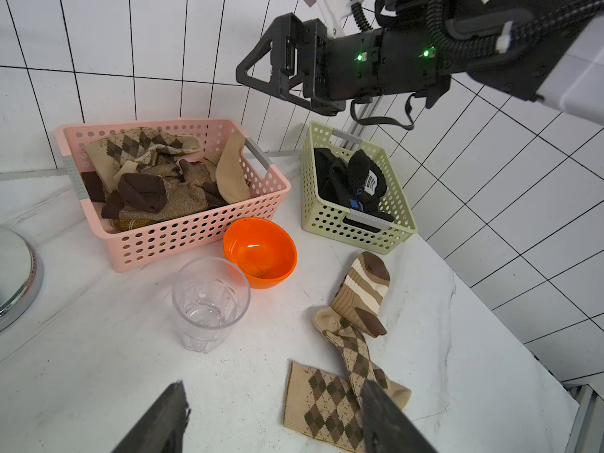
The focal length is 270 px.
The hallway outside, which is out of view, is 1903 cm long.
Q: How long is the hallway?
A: The hallway is 1903 cm long.
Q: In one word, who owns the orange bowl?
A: I can't tell who owns it from the photo.
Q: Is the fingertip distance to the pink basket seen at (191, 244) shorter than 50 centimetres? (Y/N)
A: Y
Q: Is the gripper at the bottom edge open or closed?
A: It's open.
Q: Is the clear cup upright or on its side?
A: The clear cup is standing upright.
